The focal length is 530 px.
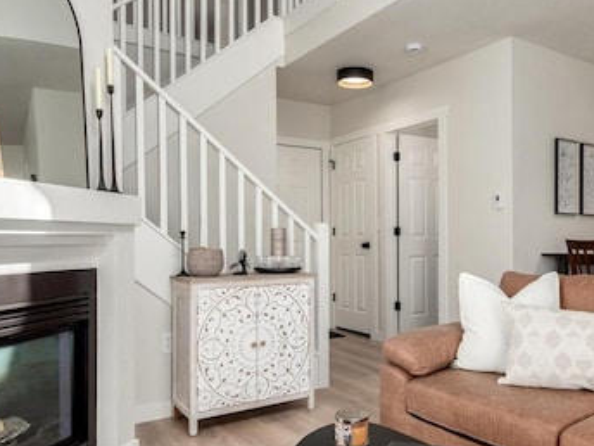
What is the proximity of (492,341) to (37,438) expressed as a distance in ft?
6.31

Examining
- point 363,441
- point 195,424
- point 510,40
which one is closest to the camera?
point 363,441

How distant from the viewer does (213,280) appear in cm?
291

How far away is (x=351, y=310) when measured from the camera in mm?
5624

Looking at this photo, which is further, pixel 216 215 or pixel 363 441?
pixel 216 215

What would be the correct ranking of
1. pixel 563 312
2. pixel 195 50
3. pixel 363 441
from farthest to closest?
pixel 195 50
pixel 563 312
pixel 363 441

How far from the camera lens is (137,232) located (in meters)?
3.16

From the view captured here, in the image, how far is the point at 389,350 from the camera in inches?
88.0

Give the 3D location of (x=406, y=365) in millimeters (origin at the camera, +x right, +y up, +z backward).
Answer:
(470, -607, -2165)

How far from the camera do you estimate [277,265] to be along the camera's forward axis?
3.25m

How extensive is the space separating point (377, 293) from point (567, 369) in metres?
3.42

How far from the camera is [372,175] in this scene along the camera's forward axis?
5.25 meters

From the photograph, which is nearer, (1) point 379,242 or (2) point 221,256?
(2) point 221,256

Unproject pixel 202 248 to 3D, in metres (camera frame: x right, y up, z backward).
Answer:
(-0.52, -0.15, -3.12)

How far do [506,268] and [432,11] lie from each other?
73.6 inches

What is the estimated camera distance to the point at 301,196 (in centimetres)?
577

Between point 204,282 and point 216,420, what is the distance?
82 centimetres

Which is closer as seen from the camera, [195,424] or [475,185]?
[195,424]

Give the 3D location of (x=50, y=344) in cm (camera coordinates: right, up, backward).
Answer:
(-102, -52, -240)

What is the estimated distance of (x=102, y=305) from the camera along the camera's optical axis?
2.51m

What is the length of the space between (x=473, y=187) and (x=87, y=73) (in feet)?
9.14

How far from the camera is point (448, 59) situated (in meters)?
4.30

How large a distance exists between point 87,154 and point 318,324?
1855mm
